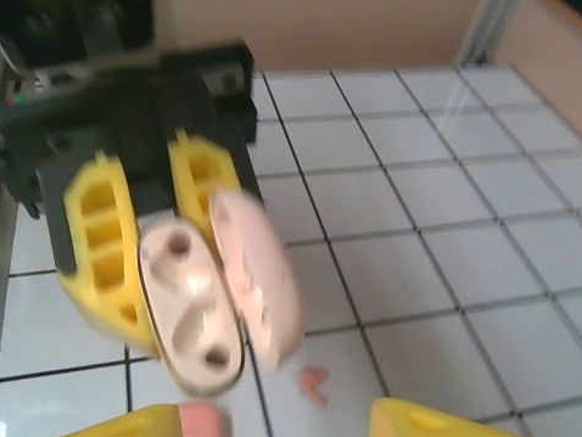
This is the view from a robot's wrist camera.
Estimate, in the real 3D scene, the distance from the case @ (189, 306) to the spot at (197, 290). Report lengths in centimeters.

0.6

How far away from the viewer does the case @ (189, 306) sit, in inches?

5.3

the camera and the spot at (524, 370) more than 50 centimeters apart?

no

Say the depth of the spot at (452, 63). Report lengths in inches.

33.5

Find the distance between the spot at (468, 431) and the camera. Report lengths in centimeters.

7.3

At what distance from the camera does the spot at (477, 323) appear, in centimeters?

44.3

